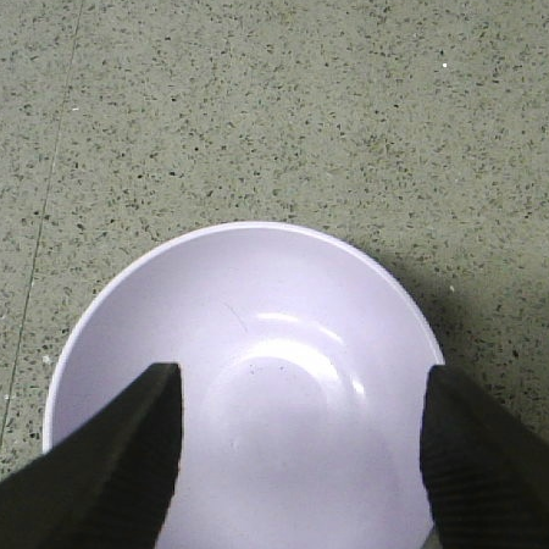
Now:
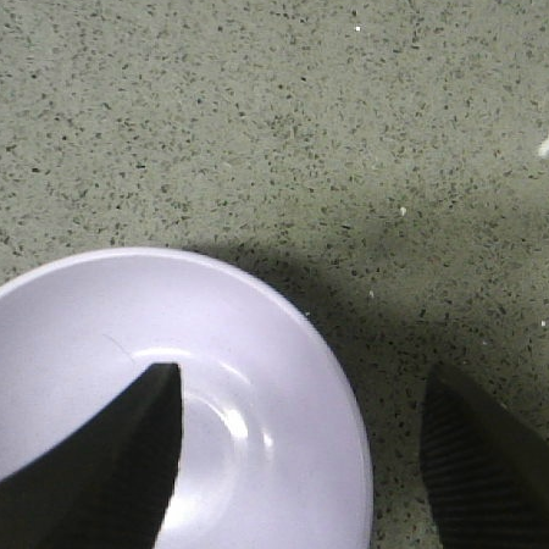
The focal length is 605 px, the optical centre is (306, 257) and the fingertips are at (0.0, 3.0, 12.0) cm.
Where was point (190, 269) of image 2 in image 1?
[305, 242]
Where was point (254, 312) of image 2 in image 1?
[356, 282]
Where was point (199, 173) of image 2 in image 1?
[304, 180]
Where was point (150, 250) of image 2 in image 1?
[273, 224]
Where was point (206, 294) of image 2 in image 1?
[315, 266]
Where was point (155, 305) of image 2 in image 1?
[269, 277]
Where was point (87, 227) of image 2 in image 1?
[211, 220]
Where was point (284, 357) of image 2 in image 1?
[380, 326]
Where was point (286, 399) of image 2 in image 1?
[378, 360]
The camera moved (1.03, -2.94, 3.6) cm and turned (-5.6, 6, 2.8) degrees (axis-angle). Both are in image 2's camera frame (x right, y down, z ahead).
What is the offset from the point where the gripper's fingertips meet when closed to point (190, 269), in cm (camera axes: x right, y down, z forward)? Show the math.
In image 1: (305, 242)
Lens distortion: small
With the camera's turn undone = (305, 242) rotated by (5.6, -6, -2.8) degrees = (239, 184)
Parallax in y = 184 - 269 = -85 px
Pixels from centre = 184 - 257 = -73 px
Depth = (focal length * move down - pixels from centre * move ahead) / parallax = (605 * (-2.94) - (-73) * 3.6) / (-85) = (-1778.7 - (-262.8)) / (-85) = -1515.9 / (-85) = 17.8 cm
Right of the camera = (x - centre x) * depth / focal length = (190 - 306) * 17.8 / 605 = -3.4 cm
Down from the camera = (y - centre y) * depth / focal length = (269 - 257) * 17.8 / 605 = 0.4 cm
Offset = (right, down, depth) - fingertips = (-3.4, 0.4, 17.8) - (0.0, 3.0, 12.0) = (-3.4, -2.6, 5.8) cm
Between the fingers? no
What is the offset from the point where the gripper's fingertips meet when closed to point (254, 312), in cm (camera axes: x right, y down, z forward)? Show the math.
In image 1: (356, 282)
Lens distortion: small
With the camera's turn undone = (356, 282) rotated by (5.6, -6, -2.8) degrees = (292, 222)
Parallax in y = 222 - 312 = -90 px
Pixels from centre = 222 - 257 = -35 px
Depth = (focal length * move down - pixels from centre * move ahead) / parallax = (605 * (-2.94) - (-35) * 3.6) / (-90) = (-1778.7 - (-126)) / (-90) = -1652.7 / (-90) = 18.4 cm
Right of the camera = (x - centre x) * depth / focal length = (254 - 306) * 18.4 / 605 = -1.6 cm
Down from the camera = (y - centre y) * depth / focal length = (312 - 257) * 18.4 / 605 = 1.7 cm
Offset = (right, down, depth) - fingertips = (-1.6, 1.7, 18.4) - (0.0, 3.0, 12.0) = (-1.6, -1.3, 6.4) cm
Between the fingers? no
